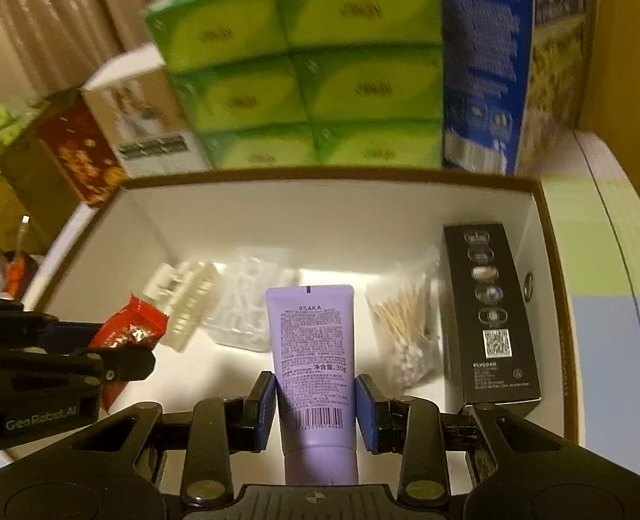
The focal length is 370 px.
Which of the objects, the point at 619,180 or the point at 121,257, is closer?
the point at 121,257

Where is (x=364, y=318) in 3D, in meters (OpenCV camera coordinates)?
(0.036, 0.048, 0.301)

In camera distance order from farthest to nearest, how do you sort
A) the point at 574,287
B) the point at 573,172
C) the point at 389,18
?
the point at 573,172 → the point at 574,287 → the point at 389,18

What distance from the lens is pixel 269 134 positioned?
0.384m

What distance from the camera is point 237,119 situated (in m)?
0.371

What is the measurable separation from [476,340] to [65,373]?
20.1cm

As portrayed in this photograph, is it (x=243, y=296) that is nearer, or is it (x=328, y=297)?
(x=328, y=297)

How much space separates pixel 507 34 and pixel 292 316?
287mm

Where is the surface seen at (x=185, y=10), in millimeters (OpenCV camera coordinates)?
(-119, -230, 267)

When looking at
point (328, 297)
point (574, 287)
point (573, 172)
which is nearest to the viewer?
point (328, 297)

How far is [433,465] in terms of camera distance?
0.062 metres

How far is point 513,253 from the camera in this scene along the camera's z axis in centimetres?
24.3

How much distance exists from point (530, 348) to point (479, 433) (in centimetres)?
12.9

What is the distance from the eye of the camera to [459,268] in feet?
0.721

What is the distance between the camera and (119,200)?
302 mm

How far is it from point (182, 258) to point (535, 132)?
400mm

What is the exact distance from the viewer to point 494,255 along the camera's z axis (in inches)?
8.65

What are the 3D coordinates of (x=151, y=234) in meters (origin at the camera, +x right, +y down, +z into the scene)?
(-0.169, -0.028, 0.349)

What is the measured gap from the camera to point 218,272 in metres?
0.343

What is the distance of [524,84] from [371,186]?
0.179 metres

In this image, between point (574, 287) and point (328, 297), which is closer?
point (328, 297)

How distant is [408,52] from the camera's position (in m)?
0.282

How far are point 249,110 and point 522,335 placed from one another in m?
0.323
